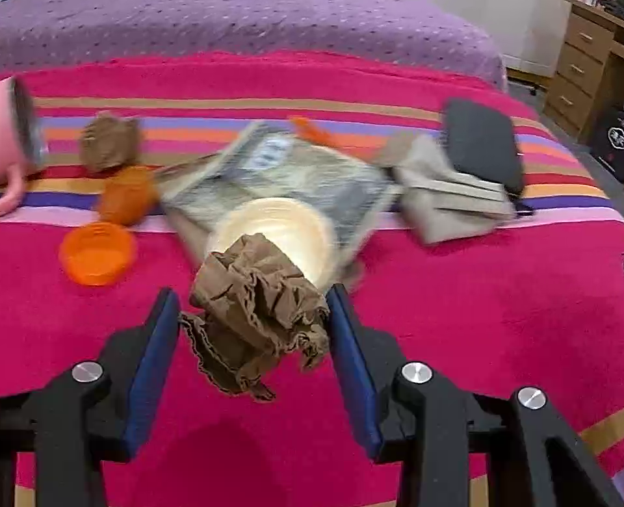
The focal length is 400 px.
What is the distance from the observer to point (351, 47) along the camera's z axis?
2.998ft

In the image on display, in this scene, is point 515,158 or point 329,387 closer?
point 329,387

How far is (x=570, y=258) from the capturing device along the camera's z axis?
26.3 centimetres

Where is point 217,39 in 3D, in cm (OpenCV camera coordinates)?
(-21.8, -51.4, 85.3)

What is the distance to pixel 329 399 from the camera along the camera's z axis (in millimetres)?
172

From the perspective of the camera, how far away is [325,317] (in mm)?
110

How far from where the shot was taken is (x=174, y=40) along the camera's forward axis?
835 mm

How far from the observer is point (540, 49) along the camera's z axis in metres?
2.278

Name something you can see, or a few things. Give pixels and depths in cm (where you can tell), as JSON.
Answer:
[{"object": "cream bowl", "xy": [283, 234]}, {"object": "orange peel", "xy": [127, 195], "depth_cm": 21.8}, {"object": "crumpled brown paper ball", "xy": [251, 328], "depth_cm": 10.3}, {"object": "beige cloth", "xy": [446, 188], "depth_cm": 25.8}, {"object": "orange lid", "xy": [98, 253], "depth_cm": 20.3}]

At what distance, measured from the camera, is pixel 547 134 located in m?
0.420

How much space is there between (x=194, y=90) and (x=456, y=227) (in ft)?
0.889

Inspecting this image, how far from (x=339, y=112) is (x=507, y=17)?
2599 mm

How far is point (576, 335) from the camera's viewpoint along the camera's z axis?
212 mm

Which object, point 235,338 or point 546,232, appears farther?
point 546,232

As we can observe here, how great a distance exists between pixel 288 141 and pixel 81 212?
0.150m

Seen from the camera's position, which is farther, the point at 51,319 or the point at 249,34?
the point at 249,34

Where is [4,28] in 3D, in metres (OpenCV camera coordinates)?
(-0.825, -0.596, 0.726)

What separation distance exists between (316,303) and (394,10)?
3.846 ft
